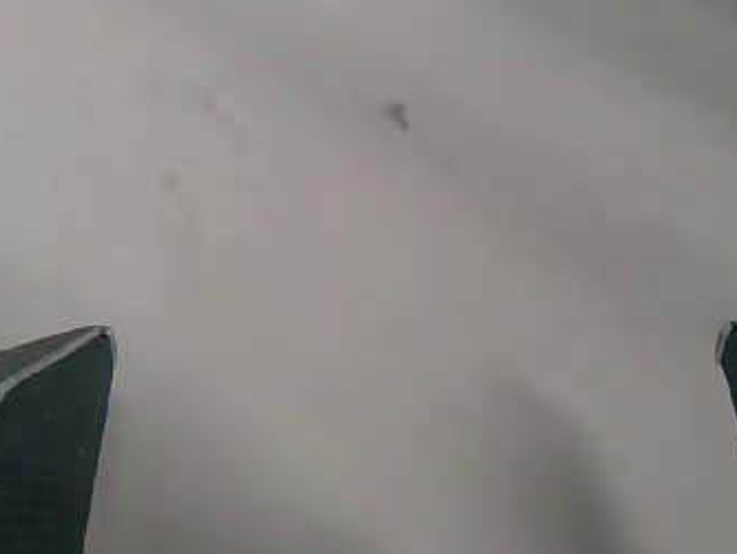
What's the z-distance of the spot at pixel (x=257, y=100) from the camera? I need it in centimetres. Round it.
18 cm
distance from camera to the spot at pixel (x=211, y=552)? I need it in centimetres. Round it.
11 cm
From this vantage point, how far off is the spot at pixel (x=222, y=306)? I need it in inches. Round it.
6 in
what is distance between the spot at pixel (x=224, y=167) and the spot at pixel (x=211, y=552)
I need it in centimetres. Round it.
8 cm
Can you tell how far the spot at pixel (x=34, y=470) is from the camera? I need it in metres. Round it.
0.08 m
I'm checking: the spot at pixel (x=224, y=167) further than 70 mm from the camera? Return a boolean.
true
